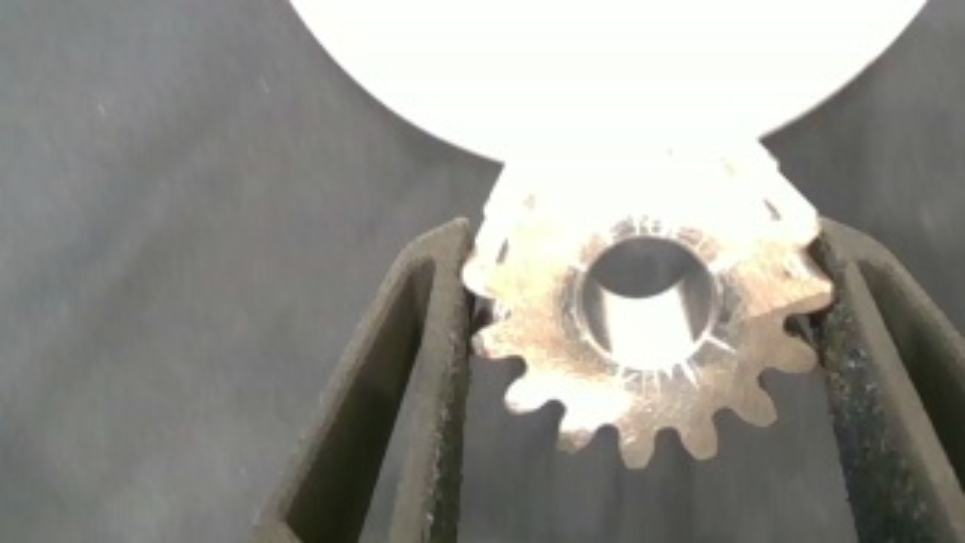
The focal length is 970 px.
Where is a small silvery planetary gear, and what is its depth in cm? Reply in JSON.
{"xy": [649, 350], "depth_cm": 11.4}
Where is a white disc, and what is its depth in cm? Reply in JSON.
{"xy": [658, 25], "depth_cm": 17.7}
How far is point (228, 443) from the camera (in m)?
0.216
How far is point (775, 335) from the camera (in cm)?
11.0
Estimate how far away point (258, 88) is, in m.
0.197
